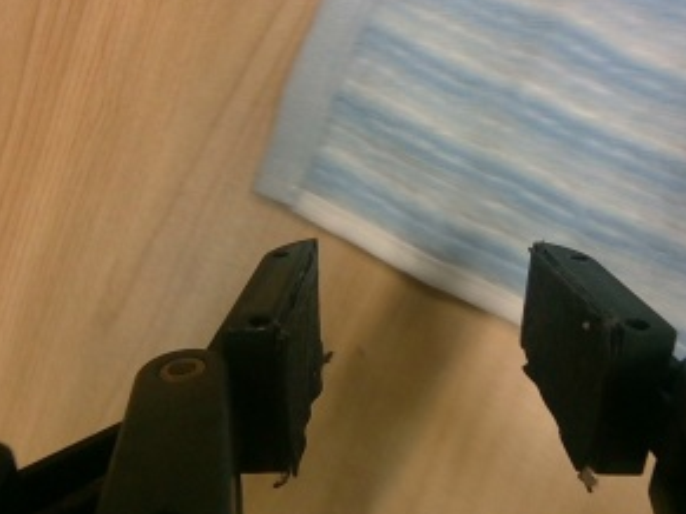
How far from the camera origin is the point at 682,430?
0.208ft

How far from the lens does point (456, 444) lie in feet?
0.481

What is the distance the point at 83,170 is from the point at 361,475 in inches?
4.86

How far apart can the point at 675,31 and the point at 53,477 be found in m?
0.162

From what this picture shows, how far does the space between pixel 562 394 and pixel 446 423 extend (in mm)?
68

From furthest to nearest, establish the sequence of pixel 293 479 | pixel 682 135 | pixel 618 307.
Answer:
pixel 293 479, pixel 682 135, pixel 618 307

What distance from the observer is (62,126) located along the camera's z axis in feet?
0.519

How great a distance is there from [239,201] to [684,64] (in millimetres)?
126

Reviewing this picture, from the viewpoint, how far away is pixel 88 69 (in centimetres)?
15.6

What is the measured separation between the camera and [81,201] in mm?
160

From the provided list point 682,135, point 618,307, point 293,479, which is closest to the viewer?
point 618,307

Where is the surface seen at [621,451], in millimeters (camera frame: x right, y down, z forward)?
(42, 29, 73)

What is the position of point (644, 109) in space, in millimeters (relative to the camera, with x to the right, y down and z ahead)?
(80, -39, 130)

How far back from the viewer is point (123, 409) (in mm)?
163

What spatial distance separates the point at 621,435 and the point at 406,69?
0.106 metres

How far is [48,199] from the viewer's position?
161 mm

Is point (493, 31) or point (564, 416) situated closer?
point (564, 416)

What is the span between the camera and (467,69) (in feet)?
0.450

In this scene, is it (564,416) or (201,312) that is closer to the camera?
(564,416)

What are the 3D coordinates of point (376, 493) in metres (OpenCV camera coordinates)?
(0.010, 0.071, 0.151)

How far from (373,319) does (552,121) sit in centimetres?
7.4

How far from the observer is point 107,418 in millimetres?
164

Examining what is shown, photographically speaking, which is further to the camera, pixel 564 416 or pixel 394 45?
pixel 394 45
